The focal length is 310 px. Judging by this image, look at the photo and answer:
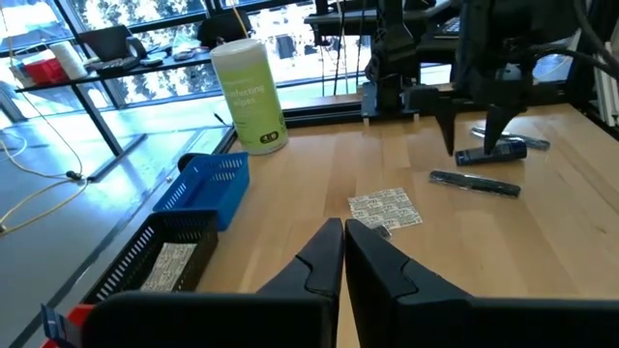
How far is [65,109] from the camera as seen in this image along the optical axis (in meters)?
3.612

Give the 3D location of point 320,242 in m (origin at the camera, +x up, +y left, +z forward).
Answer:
(-0.017, -0.002, 0.085)

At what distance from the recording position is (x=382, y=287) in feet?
0.212

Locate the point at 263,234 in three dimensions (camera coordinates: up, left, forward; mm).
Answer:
(-85, 73, 468)

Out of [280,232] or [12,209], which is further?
[12,209]

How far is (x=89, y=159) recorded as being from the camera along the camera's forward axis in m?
2.919

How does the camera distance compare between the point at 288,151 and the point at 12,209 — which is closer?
the point at 288,151

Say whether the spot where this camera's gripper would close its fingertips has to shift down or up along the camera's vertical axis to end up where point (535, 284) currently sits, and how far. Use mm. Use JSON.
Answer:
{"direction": "down", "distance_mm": 96}

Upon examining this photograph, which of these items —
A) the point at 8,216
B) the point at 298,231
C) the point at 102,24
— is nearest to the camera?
the point at 298,231

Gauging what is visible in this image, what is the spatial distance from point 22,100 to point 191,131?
7.769 feet

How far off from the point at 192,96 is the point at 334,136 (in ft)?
11.049

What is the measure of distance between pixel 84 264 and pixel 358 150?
1917 mm

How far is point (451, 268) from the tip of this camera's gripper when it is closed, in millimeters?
311

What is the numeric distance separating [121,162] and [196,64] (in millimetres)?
1497

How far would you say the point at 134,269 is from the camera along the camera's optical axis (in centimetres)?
41.8

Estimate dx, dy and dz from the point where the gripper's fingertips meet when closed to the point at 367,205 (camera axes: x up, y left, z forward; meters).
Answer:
(-0.024, -0.074, 0.370)

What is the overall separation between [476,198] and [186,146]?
2.769 metres

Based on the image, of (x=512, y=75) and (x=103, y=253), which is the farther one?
(x=103, y=253)

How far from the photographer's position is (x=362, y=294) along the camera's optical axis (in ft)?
0.265

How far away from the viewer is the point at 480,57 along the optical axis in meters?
0.381

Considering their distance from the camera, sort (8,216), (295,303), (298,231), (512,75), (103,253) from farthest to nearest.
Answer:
(8,216) → (103,253) → (298,231) → (512,75) → (295,303)

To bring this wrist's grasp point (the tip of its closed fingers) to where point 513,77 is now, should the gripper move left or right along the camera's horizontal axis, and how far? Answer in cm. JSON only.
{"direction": "right", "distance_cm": 21.9}

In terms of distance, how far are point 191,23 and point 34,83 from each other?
1.621 m

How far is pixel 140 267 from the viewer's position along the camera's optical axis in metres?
0.428

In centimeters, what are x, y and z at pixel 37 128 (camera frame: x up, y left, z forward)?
(62.0, 346.4, 389.8)

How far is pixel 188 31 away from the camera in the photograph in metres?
3.277

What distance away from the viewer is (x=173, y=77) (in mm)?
3499
